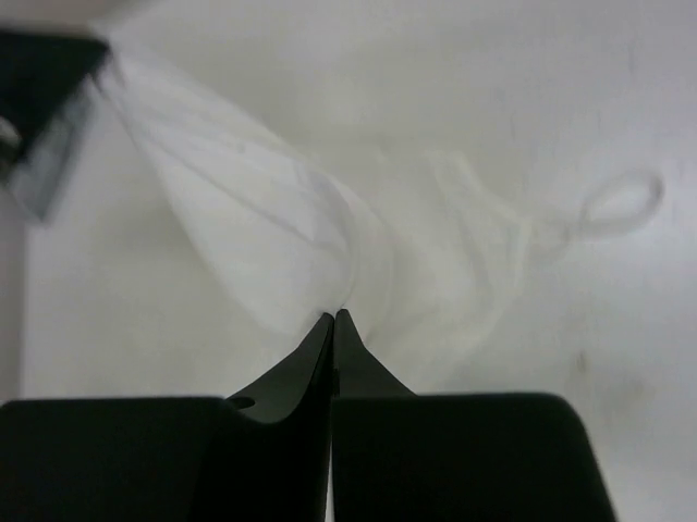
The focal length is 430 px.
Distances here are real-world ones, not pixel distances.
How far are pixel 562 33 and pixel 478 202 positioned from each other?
0.395ft

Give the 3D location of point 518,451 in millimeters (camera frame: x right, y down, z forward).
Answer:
(12, 14, 31)

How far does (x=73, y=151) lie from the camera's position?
57.7 centimetres

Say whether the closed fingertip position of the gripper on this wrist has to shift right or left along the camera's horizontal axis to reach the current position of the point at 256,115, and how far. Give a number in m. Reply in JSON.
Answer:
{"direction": "left", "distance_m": 0.084}

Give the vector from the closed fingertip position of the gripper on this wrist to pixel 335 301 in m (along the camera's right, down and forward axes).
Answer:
(-0.006, 0.010, 0.189)

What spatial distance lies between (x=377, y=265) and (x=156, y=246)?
0.902 ft

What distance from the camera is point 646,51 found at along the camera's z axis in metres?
0.252

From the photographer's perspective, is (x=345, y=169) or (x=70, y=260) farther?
(x=70, y=260)

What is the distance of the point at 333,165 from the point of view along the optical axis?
35.8 cm

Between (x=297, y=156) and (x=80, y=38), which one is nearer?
(x=80, y=38)

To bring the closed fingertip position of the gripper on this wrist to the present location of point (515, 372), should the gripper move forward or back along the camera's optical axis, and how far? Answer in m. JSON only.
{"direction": "forward", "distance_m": 0.129}

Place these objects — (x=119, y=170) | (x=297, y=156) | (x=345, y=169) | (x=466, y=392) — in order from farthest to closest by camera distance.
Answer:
1. (x=119, y=170)
2. (x=297, y=156)
3. (x=345, y=169)
4. (x=466, y=392)

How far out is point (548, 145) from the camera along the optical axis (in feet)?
0.904

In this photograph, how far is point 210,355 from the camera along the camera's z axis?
1.367 feet

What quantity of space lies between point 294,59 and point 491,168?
21.3cm

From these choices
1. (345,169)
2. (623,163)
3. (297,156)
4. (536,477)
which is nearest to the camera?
(536,477)

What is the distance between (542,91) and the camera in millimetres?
279

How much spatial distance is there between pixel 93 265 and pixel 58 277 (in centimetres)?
8.5

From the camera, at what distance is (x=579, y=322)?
261mm

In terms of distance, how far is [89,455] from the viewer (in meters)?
0.031

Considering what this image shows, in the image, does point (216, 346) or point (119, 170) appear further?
point (119, 170)

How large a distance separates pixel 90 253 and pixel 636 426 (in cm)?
58.1

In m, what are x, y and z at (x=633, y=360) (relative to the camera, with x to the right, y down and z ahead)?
(0.164, 0.056, 0.246)

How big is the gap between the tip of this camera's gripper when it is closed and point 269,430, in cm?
10.6

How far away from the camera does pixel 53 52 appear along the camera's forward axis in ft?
0.720

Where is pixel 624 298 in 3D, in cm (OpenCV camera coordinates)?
(16.2, 2.0, 25.0)
